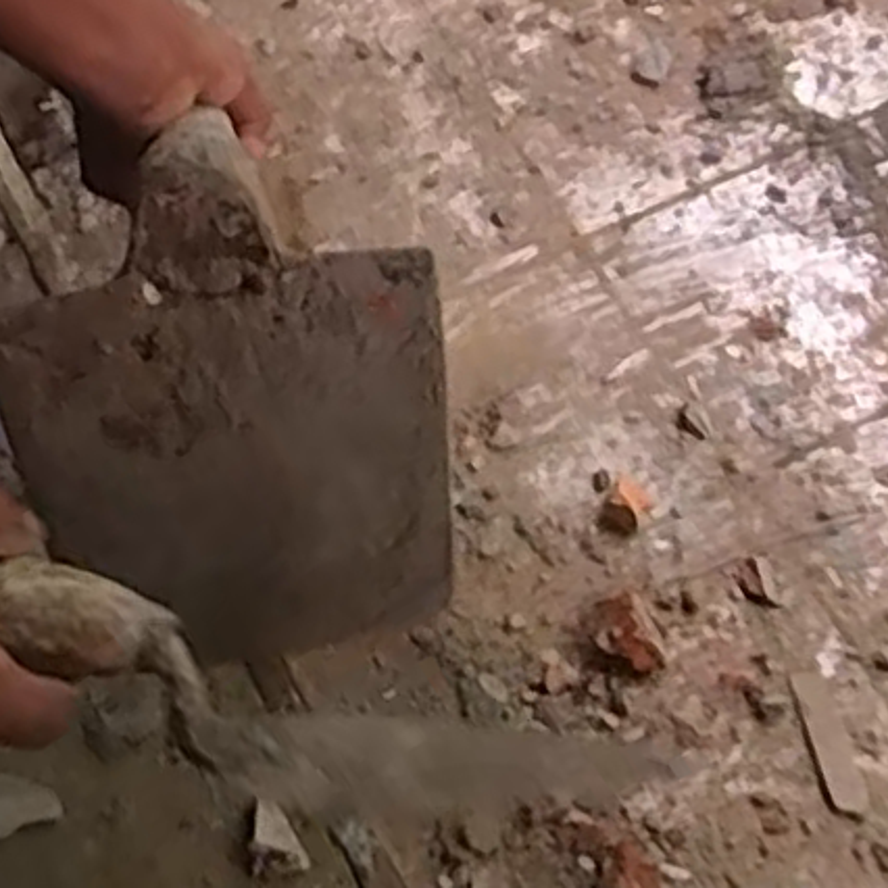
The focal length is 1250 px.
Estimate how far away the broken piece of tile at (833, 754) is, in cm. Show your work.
Endpoints: (805, 671), (855, 817)
Actual span ≈ 13.0 cm
Span in pixels = √((855 - 805)² + (817 - 671)²) = 154 px
Distance from the camera = focal length · actual span / span in pixels = 1250 · 13.0 / 154 = 105.5 cm
